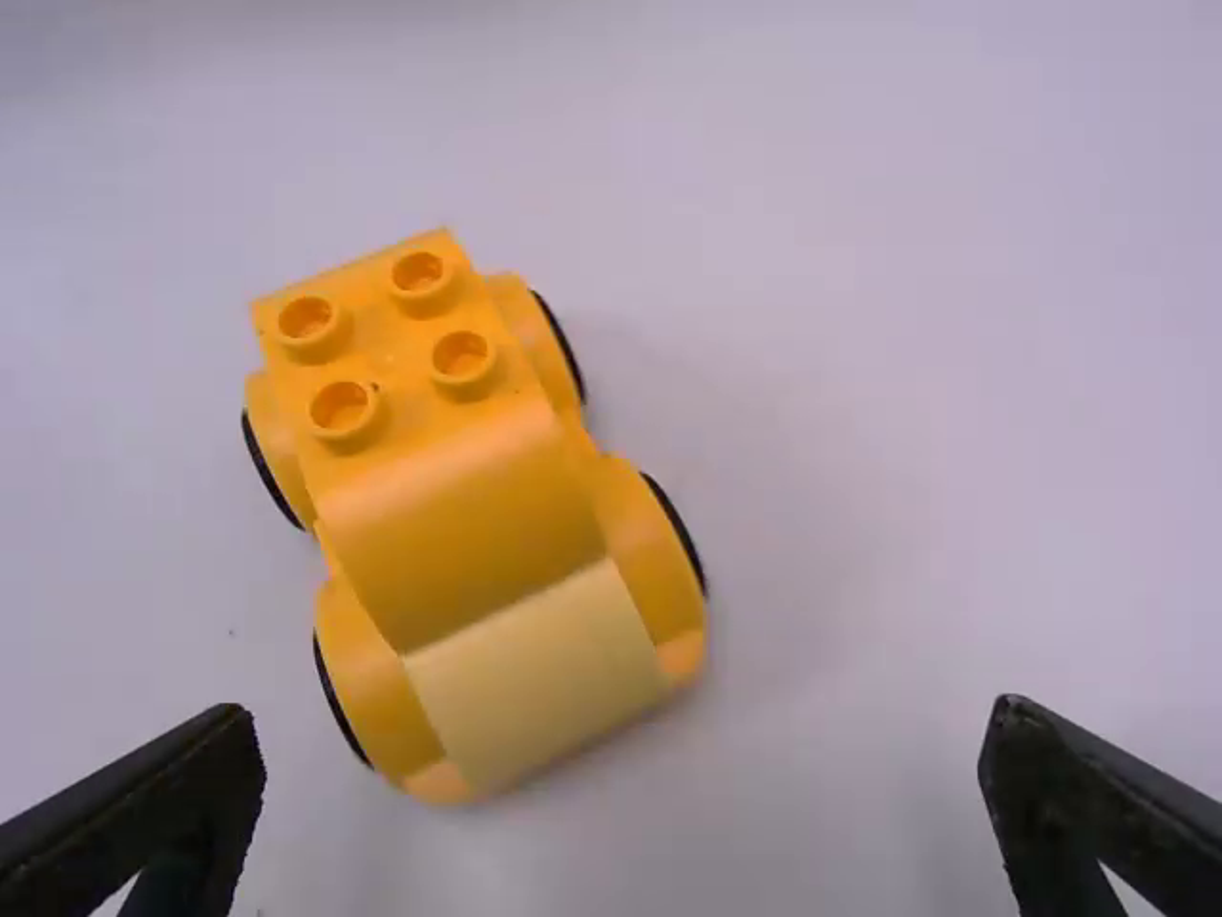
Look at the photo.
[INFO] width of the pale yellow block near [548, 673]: 3.2 centimeters
